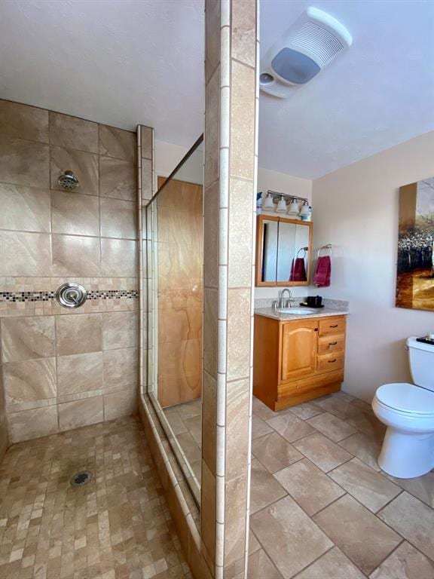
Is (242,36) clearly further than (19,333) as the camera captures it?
No

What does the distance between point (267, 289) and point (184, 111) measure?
69.3 inches

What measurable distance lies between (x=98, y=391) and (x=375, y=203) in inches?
116

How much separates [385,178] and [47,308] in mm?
3009

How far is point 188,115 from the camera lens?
67.4 inches

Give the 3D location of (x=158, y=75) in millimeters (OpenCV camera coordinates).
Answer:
(-330, -1212, 1357)

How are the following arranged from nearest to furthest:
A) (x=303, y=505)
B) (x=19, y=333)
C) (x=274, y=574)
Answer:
(x=274, y=574)
(x=303, y=505)
(x=19, y=333)

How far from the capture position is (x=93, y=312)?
75.3 inches

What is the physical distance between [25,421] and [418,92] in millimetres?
3417

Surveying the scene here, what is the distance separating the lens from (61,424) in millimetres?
1871

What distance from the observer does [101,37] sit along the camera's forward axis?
3.77 feet

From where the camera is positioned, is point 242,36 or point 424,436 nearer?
point 242,36

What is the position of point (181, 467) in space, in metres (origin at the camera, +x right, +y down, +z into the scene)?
(-0.19, 0.94, 1.27)

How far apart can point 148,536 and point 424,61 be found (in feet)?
9.07

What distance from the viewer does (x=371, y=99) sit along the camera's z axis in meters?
1.52

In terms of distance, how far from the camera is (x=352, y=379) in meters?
2.49

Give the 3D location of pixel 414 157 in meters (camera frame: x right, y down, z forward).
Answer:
(1.61, -1.07, 1.96)

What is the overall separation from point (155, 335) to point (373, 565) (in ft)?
5.66

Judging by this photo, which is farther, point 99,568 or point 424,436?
point 424,436

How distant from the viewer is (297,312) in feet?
8.30

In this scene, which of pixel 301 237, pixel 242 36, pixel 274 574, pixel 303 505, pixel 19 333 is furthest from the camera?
pixel 301 237

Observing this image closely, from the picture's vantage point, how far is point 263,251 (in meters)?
2.52

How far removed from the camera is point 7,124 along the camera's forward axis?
1601 millimetres
